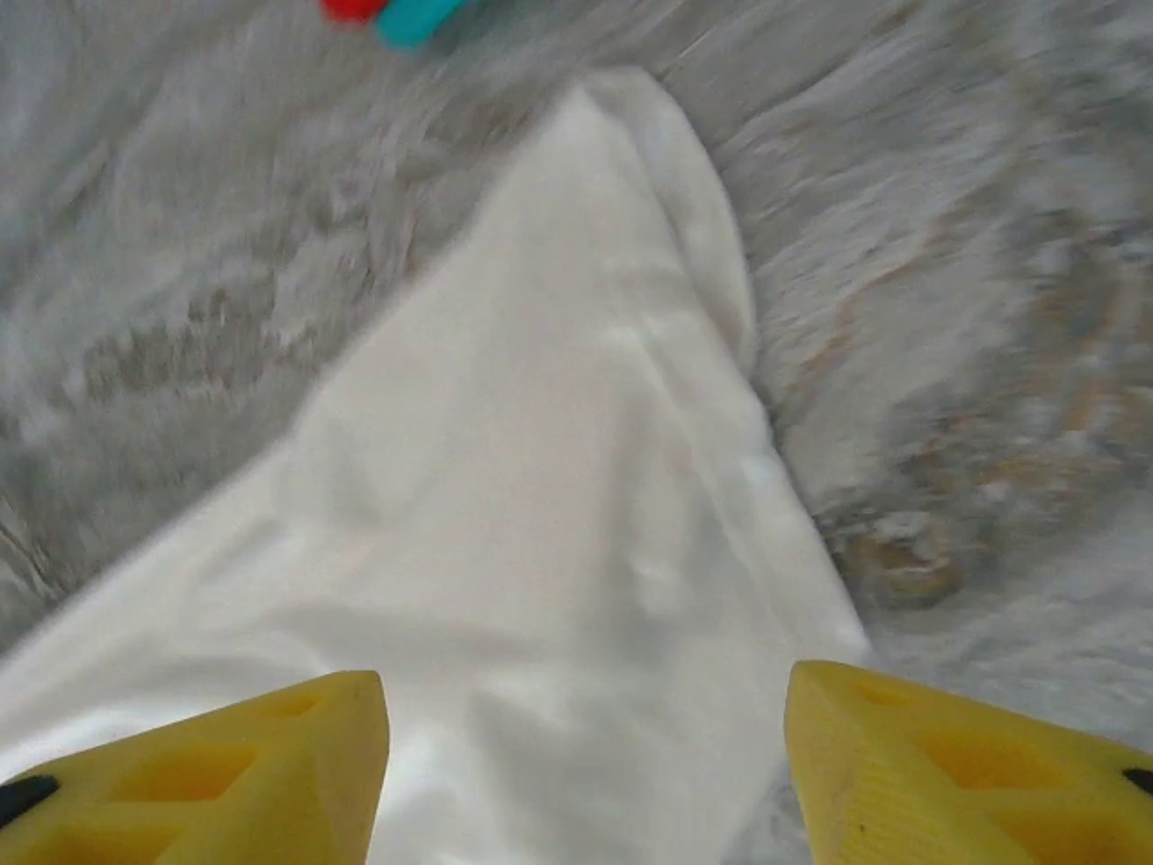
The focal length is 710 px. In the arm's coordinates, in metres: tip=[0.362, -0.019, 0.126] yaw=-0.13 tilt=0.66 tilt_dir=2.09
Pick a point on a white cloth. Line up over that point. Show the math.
White cloth: at (526, 512)
Spot straight below the gripper: (756, 586)
Offset right in the image ≈ -0.068 m
Offset up in the image ≈ 0.020 m
Image right, in the arm's axes = (cos(yaw), sin(yaw)) = (cos(-0.13), sin(-0.13)) = (0.992, -0.130)
Image up, in the arm's axes = (-sin(yaw), cos(yaw)) = (0.130, 0.992)
Move = offset right × image right + offset up × image up = -0.068 × (0.992, -0.130) + 0.020 × (0.130, 0.992) = (-0.065, 0.029) m
New position = tip + move = (0.362, -0.019) + (-0.065, 0.029) = (0.297, 0.010) m
Length of the move = √((-0.065)² + 0.029²) = 0.071 m
Lined up to begin with (within 0.02 m)? 0.071 ≥ 0.02, so no
